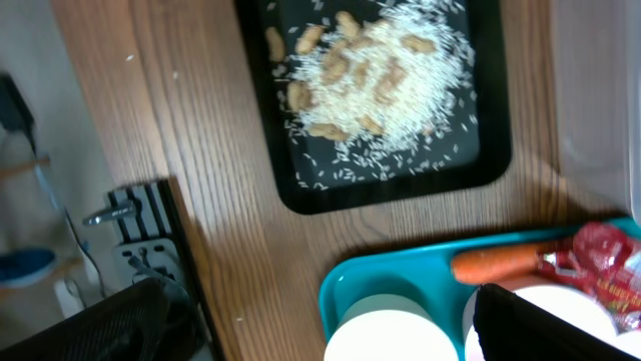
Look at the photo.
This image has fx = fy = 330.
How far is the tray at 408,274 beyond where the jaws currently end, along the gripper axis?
176 mm.
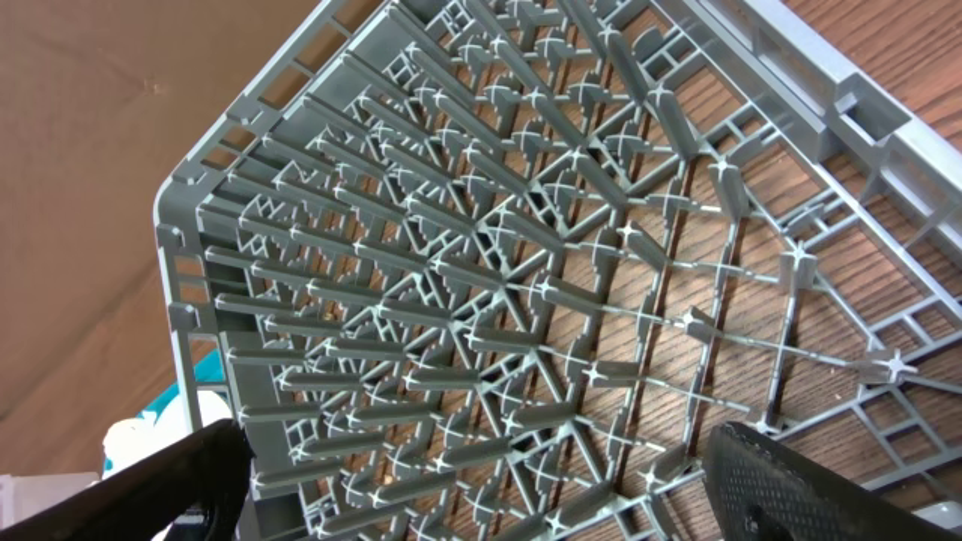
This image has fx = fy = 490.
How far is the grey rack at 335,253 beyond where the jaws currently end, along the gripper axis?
350 mm.
